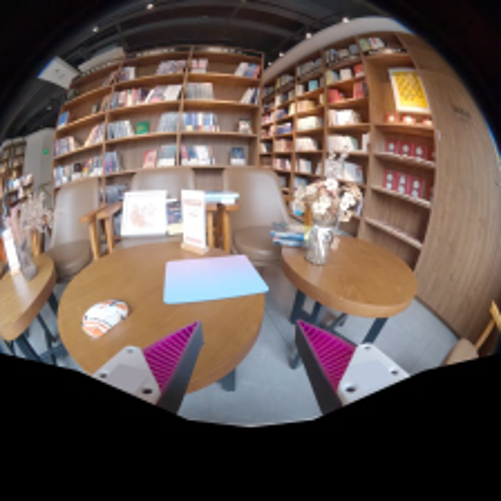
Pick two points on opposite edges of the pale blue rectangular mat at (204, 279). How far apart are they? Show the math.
Real span ≈ 25.8 cm
Edges: (164, 283), (258, 274)
Apparent span = √((258 − 164)² + (283 − 274)²) = 94 px
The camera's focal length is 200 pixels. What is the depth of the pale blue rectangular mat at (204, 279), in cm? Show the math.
Distance from the camera = focal length × real span ÷ apparent span = 200 × 25.8 ÷ 94 = 54.9 cm
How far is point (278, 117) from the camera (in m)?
3.185
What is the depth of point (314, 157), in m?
2.754
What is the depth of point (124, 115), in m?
1.434
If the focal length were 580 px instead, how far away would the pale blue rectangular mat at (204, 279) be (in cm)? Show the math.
Distance from the camera = focal length × real span ÷ apparent span = 580 × 25.8 ÷ 94 = 159.2 cm
